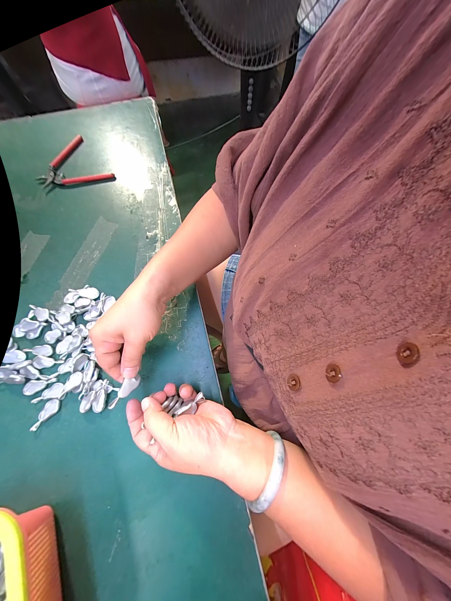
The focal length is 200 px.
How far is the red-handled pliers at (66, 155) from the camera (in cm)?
41.1
